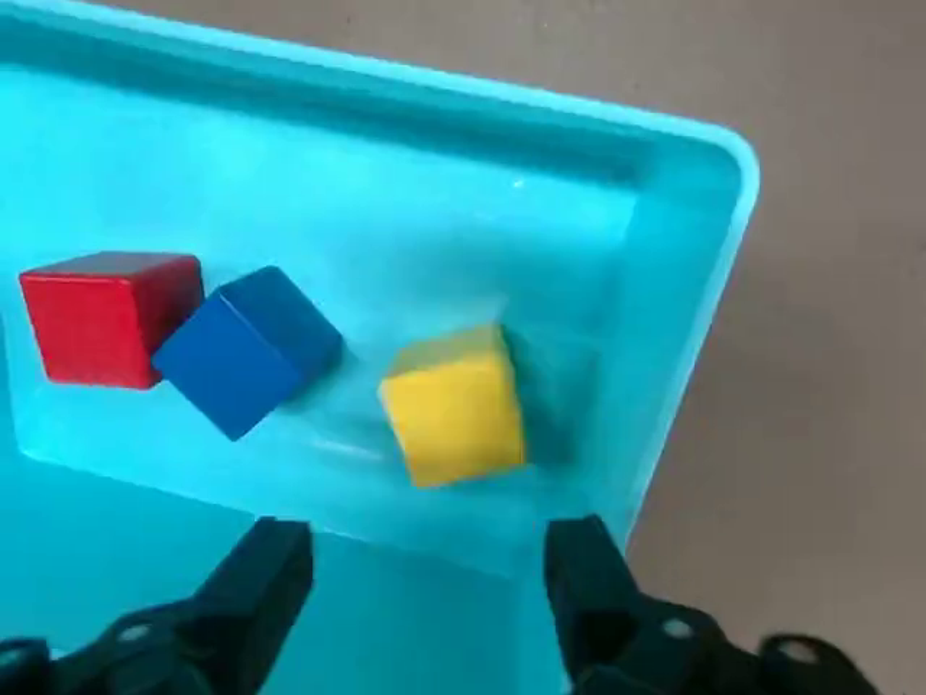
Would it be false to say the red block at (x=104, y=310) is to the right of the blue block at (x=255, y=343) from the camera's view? yes
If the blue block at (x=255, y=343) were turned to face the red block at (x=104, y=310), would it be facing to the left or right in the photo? left
